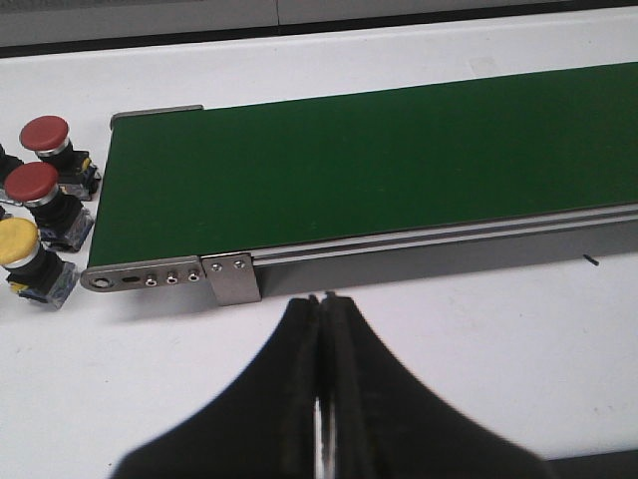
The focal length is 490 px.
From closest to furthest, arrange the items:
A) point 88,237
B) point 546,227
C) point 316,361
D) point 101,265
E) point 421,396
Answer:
point 421,396 < point 316,361 < point 101,265 < point 546,227 < point 88,237

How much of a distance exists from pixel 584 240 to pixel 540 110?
0.381 ft

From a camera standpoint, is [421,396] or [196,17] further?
[196,17]

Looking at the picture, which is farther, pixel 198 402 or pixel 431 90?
pixel 431 90

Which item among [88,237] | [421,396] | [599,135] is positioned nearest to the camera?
[421,396]

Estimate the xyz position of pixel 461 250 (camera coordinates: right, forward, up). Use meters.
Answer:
(0.119, 0.413, -0.028)

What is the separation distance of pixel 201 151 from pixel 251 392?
34.1 cm

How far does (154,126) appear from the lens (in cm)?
41.2

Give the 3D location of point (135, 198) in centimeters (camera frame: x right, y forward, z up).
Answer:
(-13.8, 36.6, 1.4)

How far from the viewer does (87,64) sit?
1.890ft

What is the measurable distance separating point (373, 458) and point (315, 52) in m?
0.568

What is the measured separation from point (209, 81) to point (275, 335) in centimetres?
50.2

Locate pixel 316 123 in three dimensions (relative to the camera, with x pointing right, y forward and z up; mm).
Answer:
(-3, 410, 79)

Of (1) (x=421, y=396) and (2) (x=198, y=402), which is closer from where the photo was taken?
(1) (x=421, y=396)

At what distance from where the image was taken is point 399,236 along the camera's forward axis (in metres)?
0.342

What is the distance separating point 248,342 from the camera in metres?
0.370

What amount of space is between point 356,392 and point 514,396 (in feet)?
1.030

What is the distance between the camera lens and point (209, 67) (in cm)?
56.7

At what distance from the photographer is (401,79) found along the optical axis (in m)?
0.548

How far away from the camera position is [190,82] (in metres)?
0.553

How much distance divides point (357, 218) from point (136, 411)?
0.205 m

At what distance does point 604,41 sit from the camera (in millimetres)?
581

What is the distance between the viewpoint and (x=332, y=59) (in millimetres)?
573
